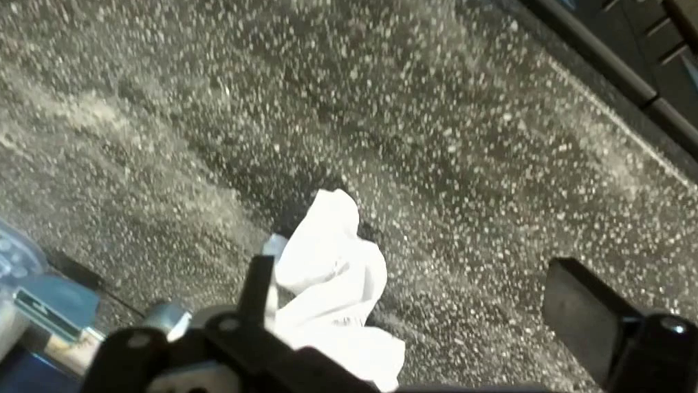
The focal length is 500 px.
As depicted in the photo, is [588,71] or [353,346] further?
[353,346]

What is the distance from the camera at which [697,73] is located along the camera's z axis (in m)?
0.555

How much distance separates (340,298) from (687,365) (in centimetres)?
23.6

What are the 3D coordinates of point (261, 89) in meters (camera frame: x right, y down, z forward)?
(-0.049, -0.059, 0.279)

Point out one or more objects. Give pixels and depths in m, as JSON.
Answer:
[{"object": "paper", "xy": [329, 283], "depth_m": 0.322}]

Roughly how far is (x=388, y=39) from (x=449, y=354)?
0.771 feet

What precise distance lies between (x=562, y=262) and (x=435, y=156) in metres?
0.127

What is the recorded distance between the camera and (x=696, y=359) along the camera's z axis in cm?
10.4

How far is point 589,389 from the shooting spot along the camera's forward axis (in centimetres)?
34.9

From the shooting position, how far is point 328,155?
293 mm

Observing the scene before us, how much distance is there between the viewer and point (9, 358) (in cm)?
56.0

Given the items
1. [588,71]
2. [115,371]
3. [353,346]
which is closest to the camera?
[115,371]

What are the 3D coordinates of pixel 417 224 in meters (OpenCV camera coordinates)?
(0.040, 0.017, 0.305)

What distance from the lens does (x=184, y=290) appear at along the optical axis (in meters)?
0.420

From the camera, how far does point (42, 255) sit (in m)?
0.451

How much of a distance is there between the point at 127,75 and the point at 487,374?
0.318 m

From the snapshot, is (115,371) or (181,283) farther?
(181,283)

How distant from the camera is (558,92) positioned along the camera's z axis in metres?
0.237
